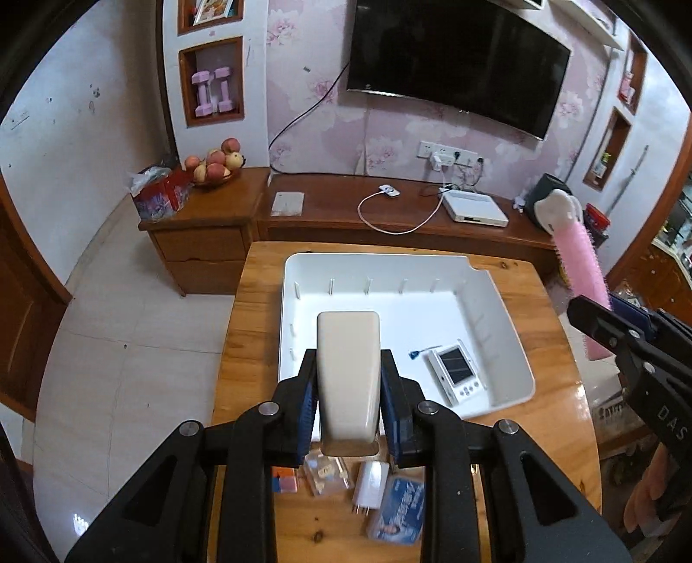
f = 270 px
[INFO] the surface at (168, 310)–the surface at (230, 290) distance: 14.3 in
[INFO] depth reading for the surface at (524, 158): 45.1 in
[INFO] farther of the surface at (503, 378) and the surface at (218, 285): the surface at (218, 285)
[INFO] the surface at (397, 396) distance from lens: 3.4 in
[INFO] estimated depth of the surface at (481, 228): 43.9 in
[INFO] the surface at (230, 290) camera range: 45.6 in
